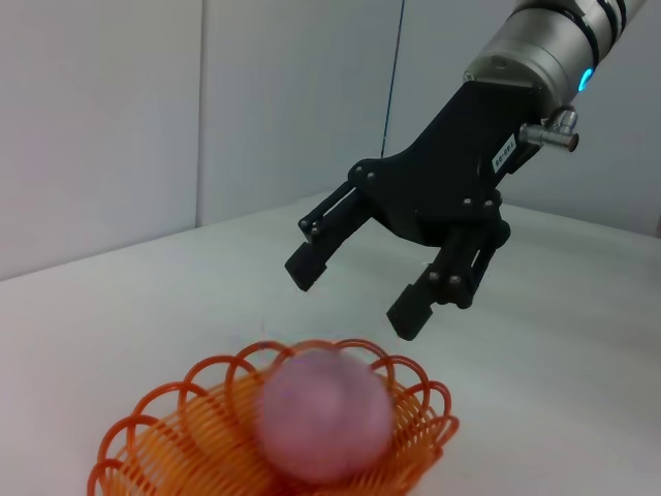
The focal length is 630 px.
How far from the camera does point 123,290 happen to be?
0.479m

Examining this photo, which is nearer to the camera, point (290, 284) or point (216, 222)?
point (290, 284)

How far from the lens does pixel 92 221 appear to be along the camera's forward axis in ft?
1.737

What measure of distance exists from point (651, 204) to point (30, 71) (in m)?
0.681

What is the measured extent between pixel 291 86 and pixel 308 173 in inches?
4.59

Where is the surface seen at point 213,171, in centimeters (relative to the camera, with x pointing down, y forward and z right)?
(-8.0, 62.7, -10.9)

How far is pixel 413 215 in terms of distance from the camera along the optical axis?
285mm

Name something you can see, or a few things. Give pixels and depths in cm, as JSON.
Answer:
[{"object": "basket", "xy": [146, 439], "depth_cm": 26.8}]

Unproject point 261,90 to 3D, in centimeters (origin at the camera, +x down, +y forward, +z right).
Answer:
(-16.6, 65.0, -6.3)

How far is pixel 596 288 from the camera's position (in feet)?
1.883

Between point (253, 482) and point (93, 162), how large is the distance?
326 millimetres

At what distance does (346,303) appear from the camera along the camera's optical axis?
1.623 ft

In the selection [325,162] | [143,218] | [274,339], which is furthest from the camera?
[325,162]

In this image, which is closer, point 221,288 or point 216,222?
point 221,288

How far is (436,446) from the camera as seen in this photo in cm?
28.0

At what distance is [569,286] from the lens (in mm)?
574

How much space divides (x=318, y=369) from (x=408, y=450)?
0.185ft

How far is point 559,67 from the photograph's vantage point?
293 mm
